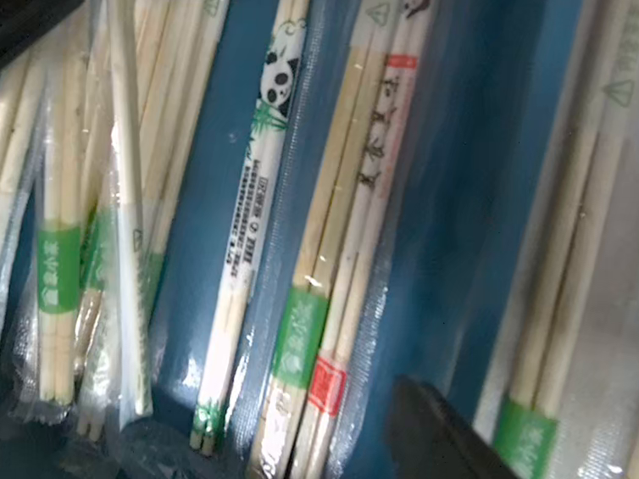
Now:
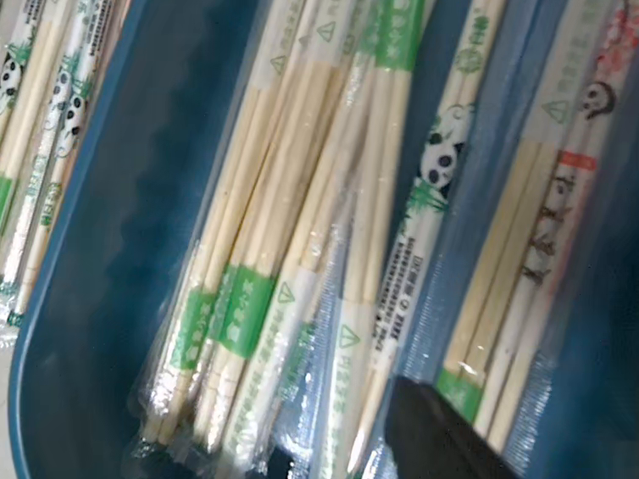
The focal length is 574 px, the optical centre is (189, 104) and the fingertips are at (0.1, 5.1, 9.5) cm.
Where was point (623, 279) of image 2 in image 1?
[446, 172]
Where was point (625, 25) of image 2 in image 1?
out of view
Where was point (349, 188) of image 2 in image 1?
[185, 112]
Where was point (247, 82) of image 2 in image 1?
[92, 25]
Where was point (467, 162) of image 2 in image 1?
[302, 77]
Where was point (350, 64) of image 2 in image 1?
out of view
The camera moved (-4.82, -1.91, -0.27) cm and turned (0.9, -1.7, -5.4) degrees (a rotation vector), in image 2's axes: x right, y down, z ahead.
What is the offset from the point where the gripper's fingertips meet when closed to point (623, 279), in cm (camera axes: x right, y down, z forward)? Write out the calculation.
Match in image 1: (446, 172)
Lens distortion: small
Without the rotation = (446, 172) rotated by (-0.9, 1.7, 5.4) degrees = (459, 207)
Parallax in x = 459 - 623 = -164 px
Pixels from centre = 459 - 189 = 270 px
Depth = (focal length * move right - pixels from centre * move ahead) / parallax = (574 * (-4.82) - 270 * (-0.27)) / (-164) = (-2766.68 - (-72.9)) / (-164) = -2693.78 / (-164) = 16.4 cm
Right of the camera: about 12.4 cm
Down from the camera: about 4.7 cm
From the fingertips = (right, down, depth) - fingertips = (12.4, 4.7, 16.4) - (0.1, 5.1, 9.5) = (12.3, -0.4, 6.9) cm
If I closed now, would that point be between the fingertips? no
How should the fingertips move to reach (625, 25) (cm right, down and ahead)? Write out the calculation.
Match in image 1: out of view, so can't triangulate
Estimated depth: about 17.2 cm
Right of the camera: about 13.1 cm
Down from the camera: about -2.2 cm
From the fingertips = (right, down, depth) - fingertips = (13.1, -2.2, 17.2) - (0.1, 5.1, 9.5) = (13.0, -7.3, 7.7) cm
If I closed now, would that point be between the fingertips? no
